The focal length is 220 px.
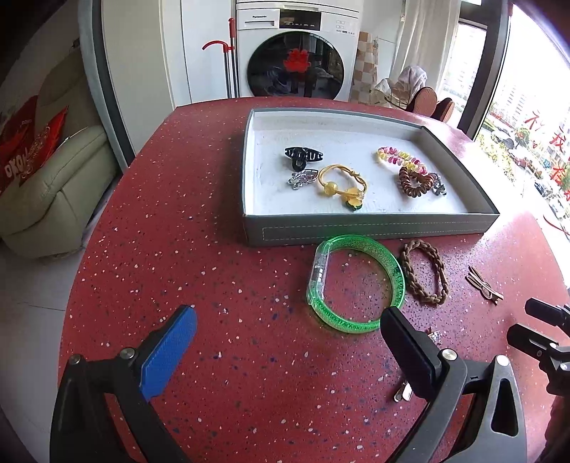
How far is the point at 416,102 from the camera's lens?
0.63 meters

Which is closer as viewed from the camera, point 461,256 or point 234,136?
point 461,256

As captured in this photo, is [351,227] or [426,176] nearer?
[351,227]

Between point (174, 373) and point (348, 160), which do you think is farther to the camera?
point (348, 160)

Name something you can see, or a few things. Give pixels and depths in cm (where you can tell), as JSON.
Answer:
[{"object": "sofa", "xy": [53, 192]}, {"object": "washing machine", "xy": [295, 53]}, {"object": "grey tray", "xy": [370, 228], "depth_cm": 16.3}, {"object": "window", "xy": [527, 142]}, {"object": "green bangle", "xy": [356, 324]}, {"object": "brown braided tie", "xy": [423, 272]}]

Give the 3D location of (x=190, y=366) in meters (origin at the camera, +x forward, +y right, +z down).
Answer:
(0.118, -0.063, 0.080)

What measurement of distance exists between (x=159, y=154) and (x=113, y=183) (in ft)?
3.51

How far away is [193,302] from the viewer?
144 millimetres

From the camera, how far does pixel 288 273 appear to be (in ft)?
0.53

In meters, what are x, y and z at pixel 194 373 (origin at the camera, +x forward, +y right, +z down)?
(0.115, -0.060, 0.084)

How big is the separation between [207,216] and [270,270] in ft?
0.27

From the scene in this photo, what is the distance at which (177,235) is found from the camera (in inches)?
7.00

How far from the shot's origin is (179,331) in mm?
89

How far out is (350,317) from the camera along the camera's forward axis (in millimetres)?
142

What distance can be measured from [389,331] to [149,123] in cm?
103.7

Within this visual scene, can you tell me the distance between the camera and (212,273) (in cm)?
15.8

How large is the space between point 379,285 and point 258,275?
3.66 inches

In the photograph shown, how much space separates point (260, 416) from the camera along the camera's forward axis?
0.336 feet
